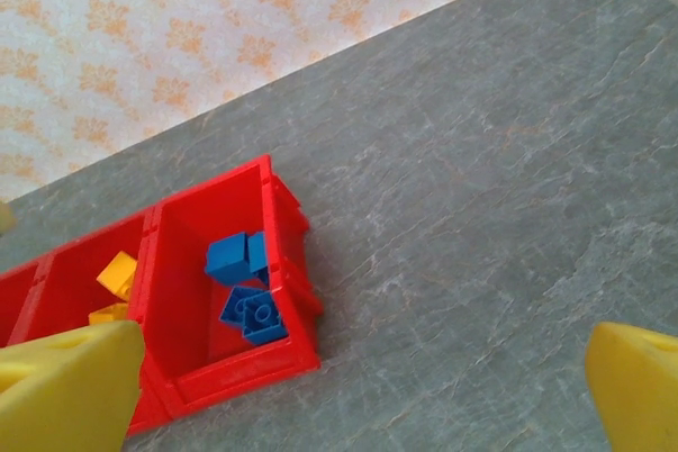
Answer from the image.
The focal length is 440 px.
| the blue lego at x=228, y=265 ahead of fingertips along the gripper's axis | 0.248 m |
| sideways offset of the blue lego at x=228, y=265 from fingertips | 0.121 m to the left |
